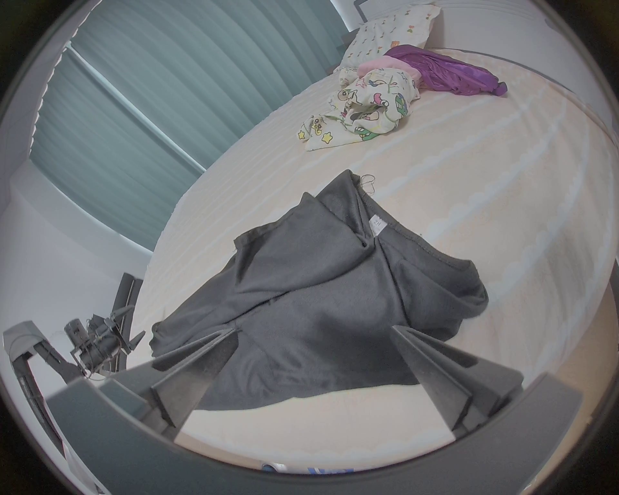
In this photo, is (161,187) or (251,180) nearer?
(251,180)

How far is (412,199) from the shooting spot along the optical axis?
16.2 centimetres

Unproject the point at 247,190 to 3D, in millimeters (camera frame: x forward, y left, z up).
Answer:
(399, 156, 146)

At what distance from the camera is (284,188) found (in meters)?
0.300

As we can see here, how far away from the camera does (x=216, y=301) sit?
0.762 ft

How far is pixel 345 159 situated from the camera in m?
0.251

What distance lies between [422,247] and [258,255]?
0.195 metres

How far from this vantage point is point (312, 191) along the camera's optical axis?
25.2 cm

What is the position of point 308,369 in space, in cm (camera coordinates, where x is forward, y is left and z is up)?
(12.5, 0.0, -10.5)

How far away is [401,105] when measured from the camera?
19.6cm

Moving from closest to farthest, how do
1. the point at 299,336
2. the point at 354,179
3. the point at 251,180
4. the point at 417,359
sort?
the point at 417,359
the point at 299,336
the point at 354,179
the point at 251,180

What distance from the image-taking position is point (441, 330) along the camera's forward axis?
93 mm

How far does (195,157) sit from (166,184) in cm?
44.7

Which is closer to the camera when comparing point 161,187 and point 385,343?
point 385,343

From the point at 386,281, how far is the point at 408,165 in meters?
0.159

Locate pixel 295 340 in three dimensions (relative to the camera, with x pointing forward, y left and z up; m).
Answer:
(0.141, 0.012, -0.085)

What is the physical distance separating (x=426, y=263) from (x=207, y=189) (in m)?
0.863

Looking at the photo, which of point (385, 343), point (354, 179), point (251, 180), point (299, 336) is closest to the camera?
point (385, 343)

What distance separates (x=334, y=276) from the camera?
0.508ft

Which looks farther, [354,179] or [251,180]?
[251,180]

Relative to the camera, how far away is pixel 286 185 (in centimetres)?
30.1

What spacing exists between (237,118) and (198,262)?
1.405 meters

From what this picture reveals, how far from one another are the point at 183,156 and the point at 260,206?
62.33 inches
